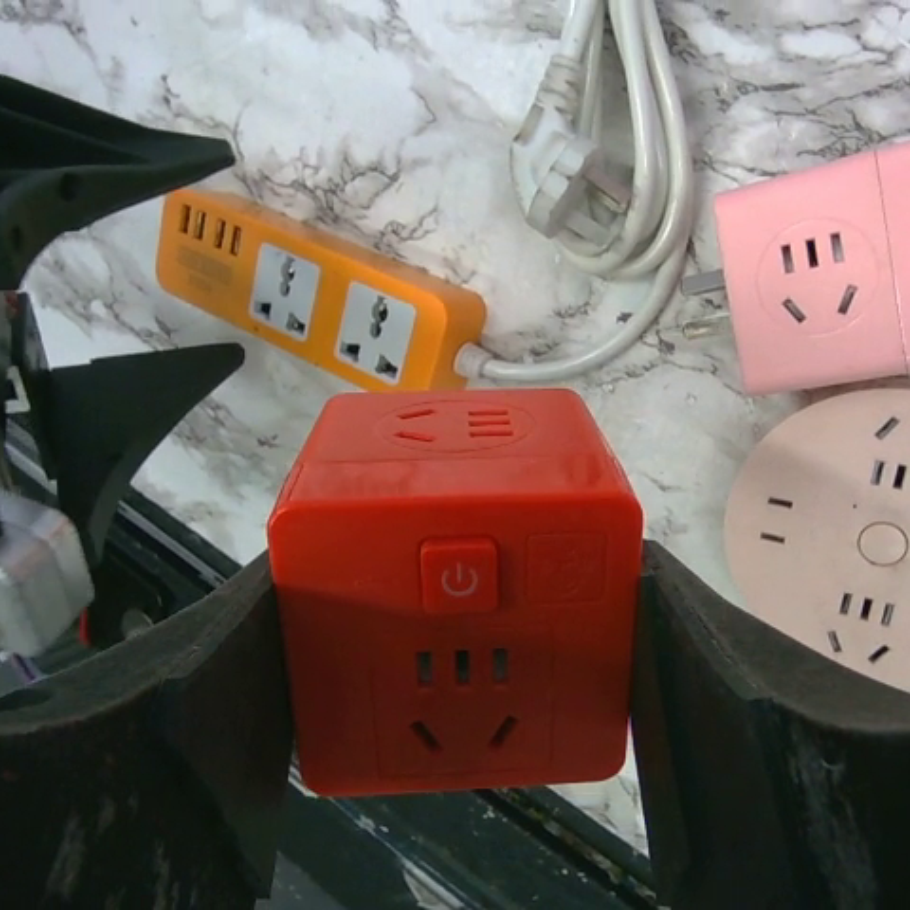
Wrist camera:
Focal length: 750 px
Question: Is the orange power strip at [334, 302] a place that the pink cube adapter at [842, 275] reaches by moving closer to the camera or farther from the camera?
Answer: farther

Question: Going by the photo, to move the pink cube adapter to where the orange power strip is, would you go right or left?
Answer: left

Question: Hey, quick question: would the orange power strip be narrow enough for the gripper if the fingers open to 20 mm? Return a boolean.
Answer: false

